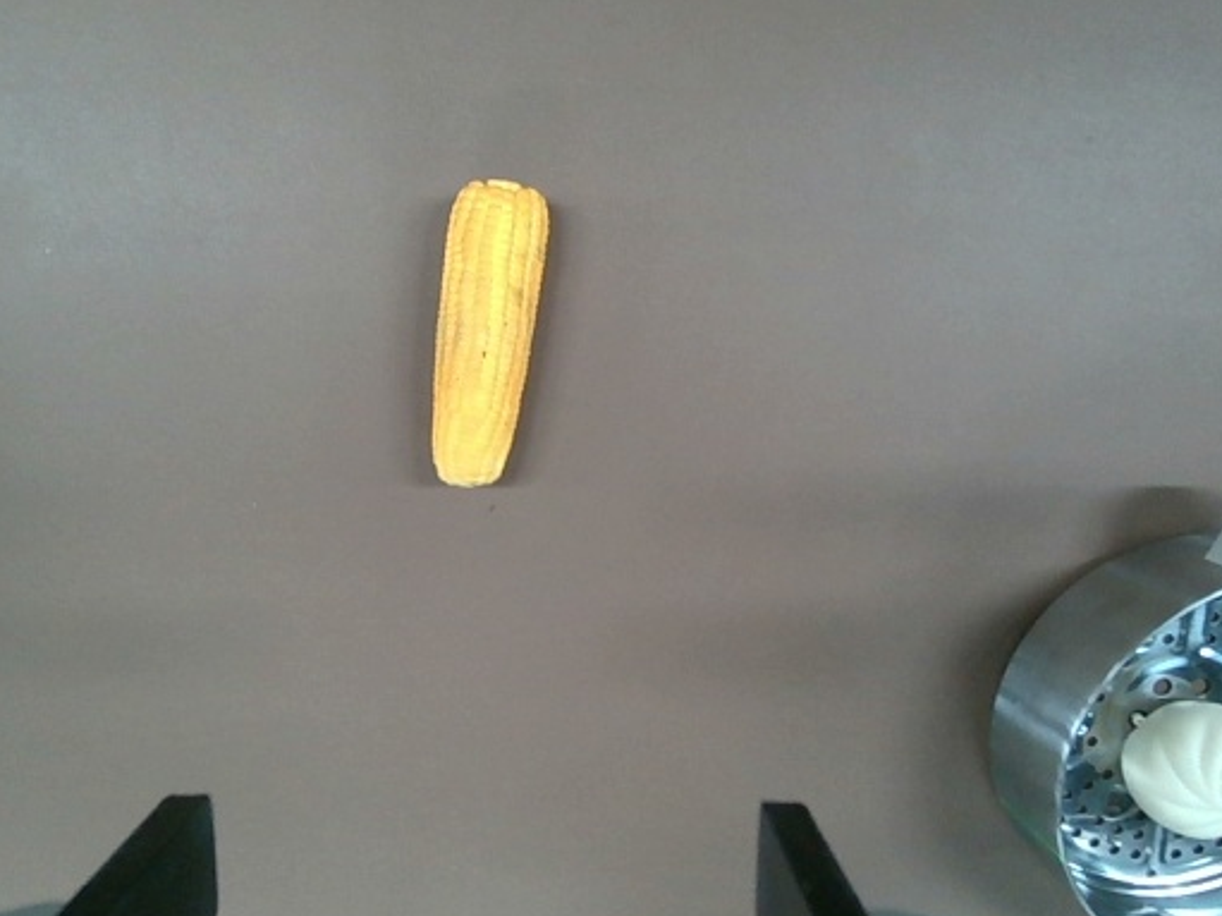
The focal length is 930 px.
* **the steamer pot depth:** 493 mm
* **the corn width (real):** 50 mm
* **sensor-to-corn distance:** 464 mm
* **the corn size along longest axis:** 156 mm
